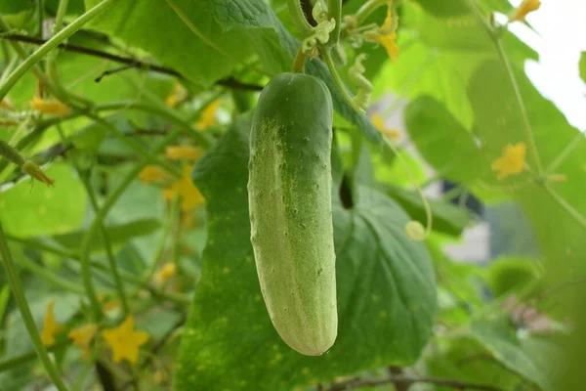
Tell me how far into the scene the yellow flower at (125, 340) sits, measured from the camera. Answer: Roughly 66.9 centimetres.
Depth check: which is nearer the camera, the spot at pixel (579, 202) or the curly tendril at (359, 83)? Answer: The curly tendril at (359, 83).
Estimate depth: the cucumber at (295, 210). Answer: Roughly 42.7 centimetres.
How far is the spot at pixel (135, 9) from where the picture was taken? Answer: Roughly 54.3 centimetres.
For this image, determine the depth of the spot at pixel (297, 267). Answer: Roughly 42.2 centimetres.
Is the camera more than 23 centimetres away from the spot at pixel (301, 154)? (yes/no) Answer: Yes.
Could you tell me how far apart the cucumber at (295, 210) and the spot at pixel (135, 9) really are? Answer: Roughly 20.1 centimetres.
